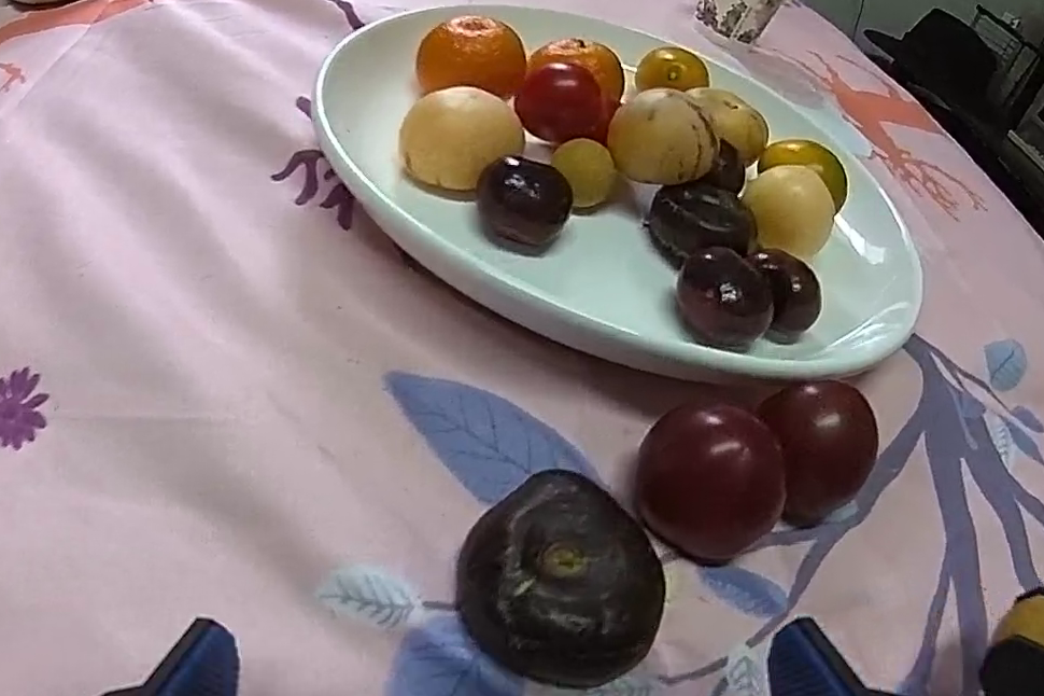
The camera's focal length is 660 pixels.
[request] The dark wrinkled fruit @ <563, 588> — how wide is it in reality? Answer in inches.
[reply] 1.8 inches.
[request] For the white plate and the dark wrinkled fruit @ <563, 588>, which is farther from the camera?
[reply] The white plate.
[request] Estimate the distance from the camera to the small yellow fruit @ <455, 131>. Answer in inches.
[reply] 8.3 inches.
